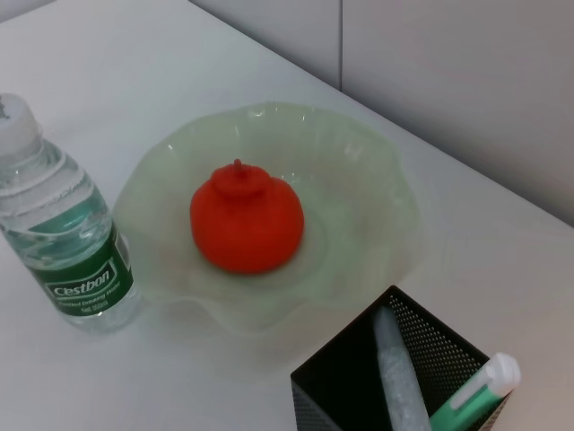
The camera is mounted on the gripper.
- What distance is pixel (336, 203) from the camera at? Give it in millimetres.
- 448 millimetres
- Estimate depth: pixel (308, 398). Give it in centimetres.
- 23.9 centimetres
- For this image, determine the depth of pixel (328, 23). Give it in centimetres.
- 54.9 centimetres
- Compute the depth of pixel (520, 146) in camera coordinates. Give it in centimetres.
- 45.0 centimetres
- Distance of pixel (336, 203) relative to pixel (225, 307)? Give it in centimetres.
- 12.6 centimetres
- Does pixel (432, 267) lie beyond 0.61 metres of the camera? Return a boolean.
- false
